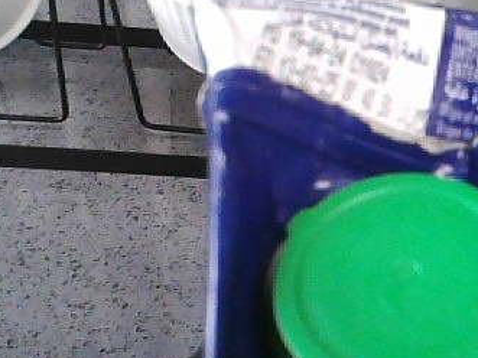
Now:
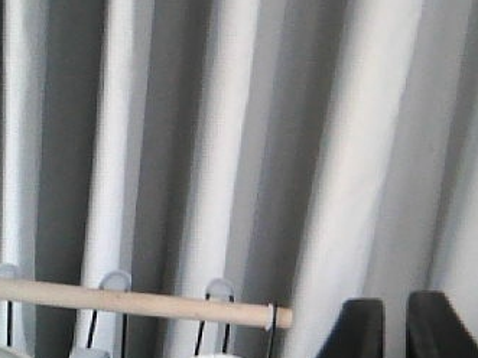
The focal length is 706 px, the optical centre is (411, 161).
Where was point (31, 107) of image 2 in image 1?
out of view
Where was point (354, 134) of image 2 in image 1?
out of view
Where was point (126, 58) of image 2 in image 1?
out of view
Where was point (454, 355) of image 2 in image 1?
on the gripper
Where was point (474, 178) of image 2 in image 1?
out of view
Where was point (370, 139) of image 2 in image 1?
out of view
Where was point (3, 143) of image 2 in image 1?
out of view
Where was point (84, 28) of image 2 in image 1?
out of view
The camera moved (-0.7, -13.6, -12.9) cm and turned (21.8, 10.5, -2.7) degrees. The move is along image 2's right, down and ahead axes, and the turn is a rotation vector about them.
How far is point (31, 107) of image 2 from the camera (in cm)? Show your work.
In image 1: out of view, so can't triangulate
Depth by eye ≈ 50.8 cm
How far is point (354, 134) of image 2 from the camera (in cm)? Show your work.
In image 1: out of view, so can't triangulate
Depth by eye ≈ 56.1 cm
